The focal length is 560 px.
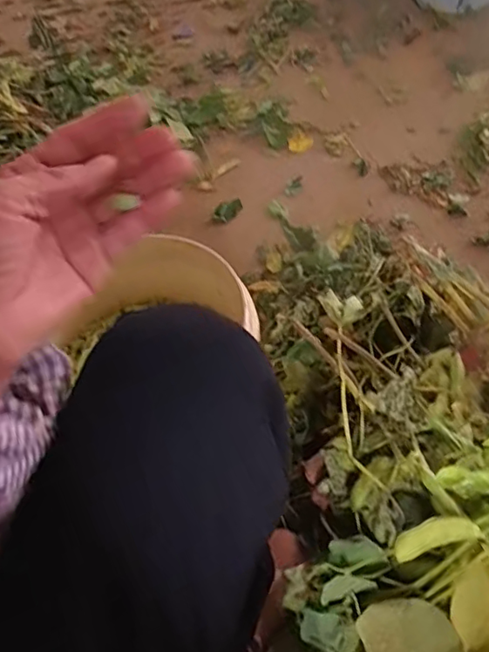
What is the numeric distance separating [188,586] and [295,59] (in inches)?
45.41

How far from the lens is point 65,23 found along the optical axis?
143.6cm

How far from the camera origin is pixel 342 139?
1.030 meters

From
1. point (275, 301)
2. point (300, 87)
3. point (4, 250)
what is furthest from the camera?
point (300, 87)

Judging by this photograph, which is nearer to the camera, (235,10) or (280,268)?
(280,268)

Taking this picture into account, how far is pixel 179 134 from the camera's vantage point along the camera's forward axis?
1.063m

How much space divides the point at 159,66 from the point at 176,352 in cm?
113.1

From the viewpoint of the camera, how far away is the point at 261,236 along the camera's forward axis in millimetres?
927

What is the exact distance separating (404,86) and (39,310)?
3.488ft

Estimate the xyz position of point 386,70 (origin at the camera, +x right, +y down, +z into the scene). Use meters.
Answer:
(0.304, -0.549, 1.150)

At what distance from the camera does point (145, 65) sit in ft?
4.115

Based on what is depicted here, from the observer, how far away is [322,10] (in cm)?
136.6

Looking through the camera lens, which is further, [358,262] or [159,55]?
[159,55]

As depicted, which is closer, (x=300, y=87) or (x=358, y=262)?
(x=358, y=262)

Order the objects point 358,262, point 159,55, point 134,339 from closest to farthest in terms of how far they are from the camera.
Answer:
point 134,339 < point 358,262 < point 159,55

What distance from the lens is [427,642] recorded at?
0.315 metres

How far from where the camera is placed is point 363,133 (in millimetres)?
1039

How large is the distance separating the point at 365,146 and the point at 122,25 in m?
0.785

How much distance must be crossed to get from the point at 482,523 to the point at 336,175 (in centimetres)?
76.8

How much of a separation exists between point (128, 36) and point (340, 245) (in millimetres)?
902

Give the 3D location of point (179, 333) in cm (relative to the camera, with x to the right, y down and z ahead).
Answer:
(-3.8, 0.4, 33.1)

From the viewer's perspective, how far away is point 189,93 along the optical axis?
1181mm

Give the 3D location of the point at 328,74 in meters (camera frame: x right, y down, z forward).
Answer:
(0.181, -0.546, 1.170)
